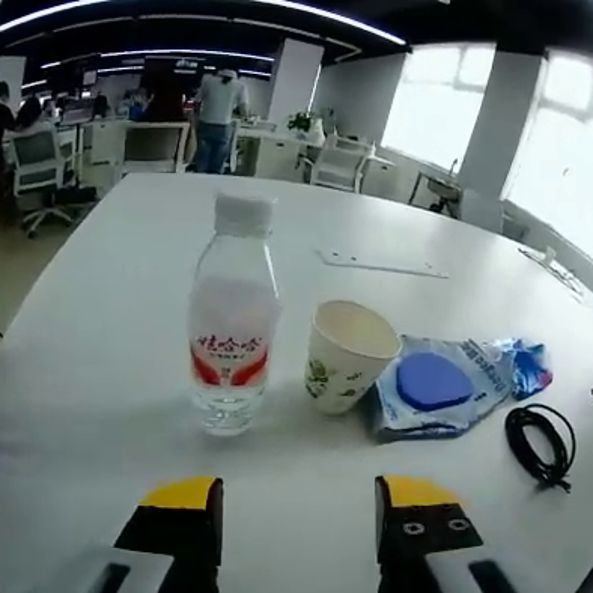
I need the actual distance from the white bench @ <112, 300> to the paper cup @ <345, 355>, not the on-screen one. [cm]
28.0 centimetres
The paper cup @ <345, 355> or the white bench @ <112, 300>, farther from camera?
The white bench
Before the grasp: does the paper cup @ <345, 355> fit within a 4 centimetres grip aperture? Yes or no?
No
